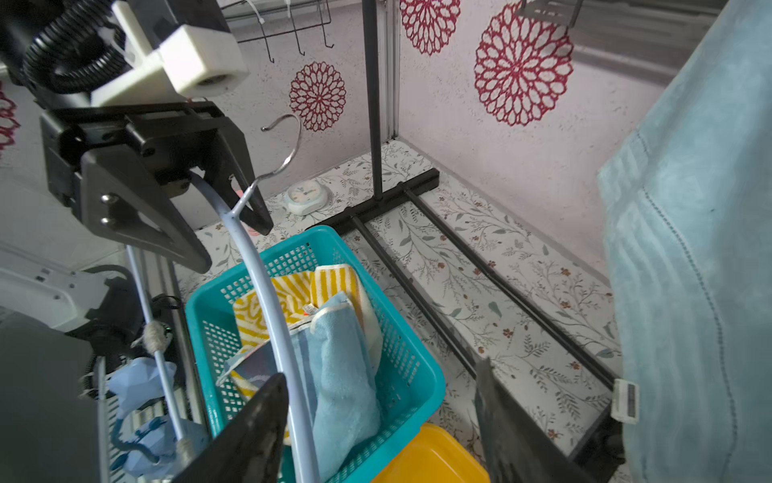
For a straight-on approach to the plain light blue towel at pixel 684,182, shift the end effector 24.7 cm to the right and 2.6 cm up.
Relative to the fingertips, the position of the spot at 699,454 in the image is lower.
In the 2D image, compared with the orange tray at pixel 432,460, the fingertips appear higher.
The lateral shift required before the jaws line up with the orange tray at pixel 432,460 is 6.7 cm to the right.
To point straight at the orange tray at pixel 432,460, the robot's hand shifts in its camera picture down.
